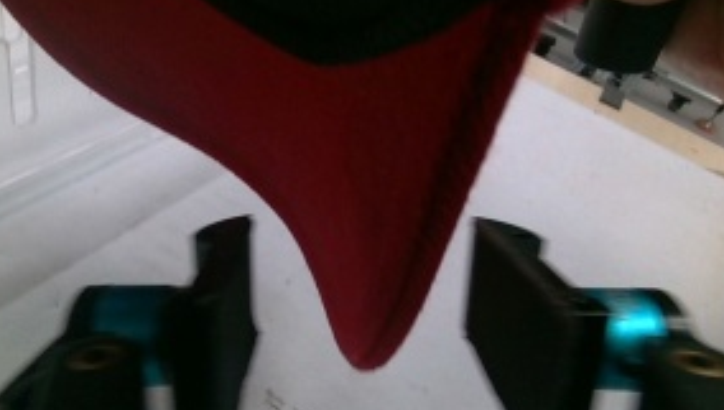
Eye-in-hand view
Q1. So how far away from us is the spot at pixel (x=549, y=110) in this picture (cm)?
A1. Depth: 44.8cm.

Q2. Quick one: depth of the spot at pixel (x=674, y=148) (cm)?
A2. Approximately 46.0cm.

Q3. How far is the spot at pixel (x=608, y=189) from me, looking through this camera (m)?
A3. About 0.382m.

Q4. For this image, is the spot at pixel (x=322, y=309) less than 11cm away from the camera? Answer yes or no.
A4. No.

